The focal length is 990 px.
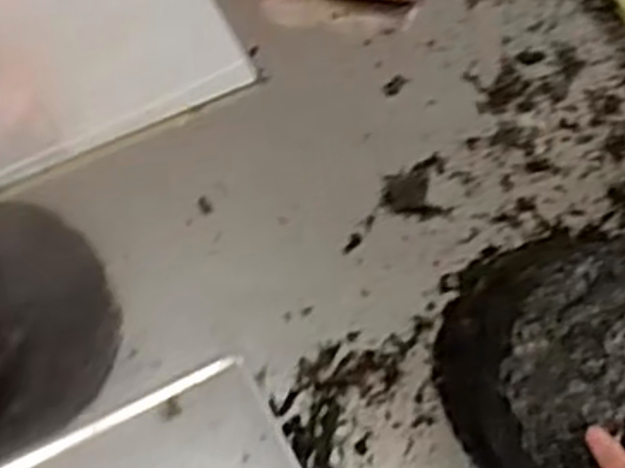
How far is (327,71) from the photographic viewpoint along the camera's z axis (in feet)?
2.834

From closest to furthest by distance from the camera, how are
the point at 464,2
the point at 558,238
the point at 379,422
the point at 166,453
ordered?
the point at 166,453, the point at 379,422, the point at 558,238, the point at 464,2

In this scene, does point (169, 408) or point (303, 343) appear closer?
point (169, 408)

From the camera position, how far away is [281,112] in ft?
2.756

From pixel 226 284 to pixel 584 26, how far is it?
0.423m

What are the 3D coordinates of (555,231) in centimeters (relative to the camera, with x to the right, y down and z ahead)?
(19.8, -0.3, 81.3)

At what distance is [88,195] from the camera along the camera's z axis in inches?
30.78

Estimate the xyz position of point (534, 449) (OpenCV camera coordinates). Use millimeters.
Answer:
(138, 133, 632)

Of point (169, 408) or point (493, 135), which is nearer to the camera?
point (169, 408)

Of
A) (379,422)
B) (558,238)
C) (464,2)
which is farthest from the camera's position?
(464,2)

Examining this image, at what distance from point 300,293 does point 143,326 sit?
0.123m

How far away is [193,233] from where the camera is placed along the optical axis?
79.1cm

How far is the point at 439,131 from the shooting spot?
33.57 inches

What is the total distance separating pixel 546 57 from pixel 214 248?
0.355m

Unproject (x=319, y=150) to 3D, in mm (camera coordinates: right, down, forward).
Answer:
(6, -71, 832)

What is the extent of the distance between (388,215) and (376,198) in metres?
0.019

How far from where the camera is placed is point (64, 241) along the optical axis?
0.770m

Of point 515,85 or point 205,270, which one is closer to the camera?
point 205,270

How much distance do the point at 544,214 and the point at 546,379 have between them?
0.694 ft

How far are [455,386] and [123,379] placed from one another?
242 millimetres

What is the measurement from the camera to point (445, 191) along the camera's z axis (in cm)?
82.3

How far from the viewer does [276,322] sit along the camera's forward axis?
0.769 metres

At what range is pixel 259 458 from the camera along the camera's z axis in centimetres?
53.3
